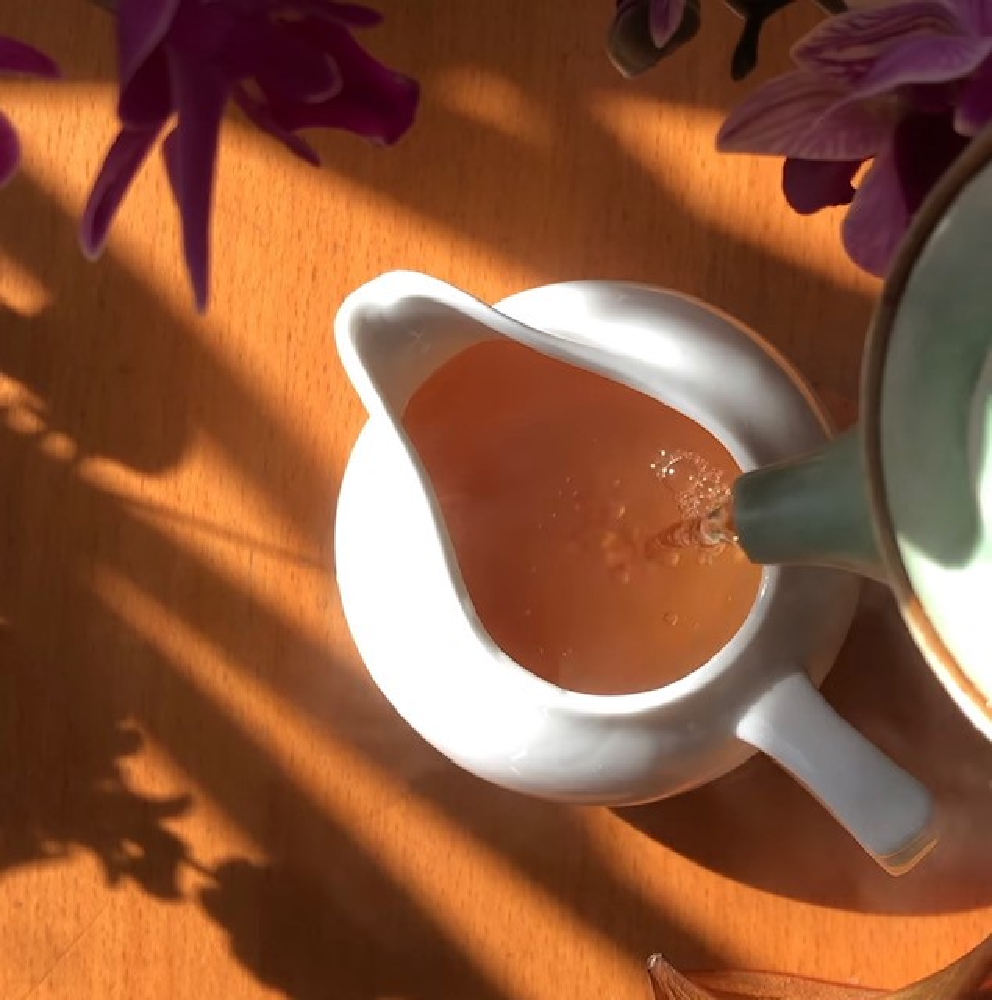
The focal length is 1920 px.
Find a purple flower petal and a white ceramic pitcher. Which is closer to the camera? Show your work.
Purple flower petal: pixel (194, 157), depth ≈ 24.8 cm
White ceramic pitcher: pixel (533, 708), depth ≈ 33.5 cm
Compare the depths: 24.8 < 33.5
Closer: purple flower petal
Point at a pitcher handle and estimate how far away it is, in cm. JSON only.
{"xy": [844, 772], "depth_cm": 31.3}
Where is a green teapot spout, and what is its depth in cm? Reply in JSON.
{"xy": [810, 511], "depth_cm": 27.9}
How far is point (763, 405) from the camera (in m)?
0.34
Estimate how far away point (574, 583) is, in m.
0.39
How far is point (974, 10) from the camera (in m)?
0.26
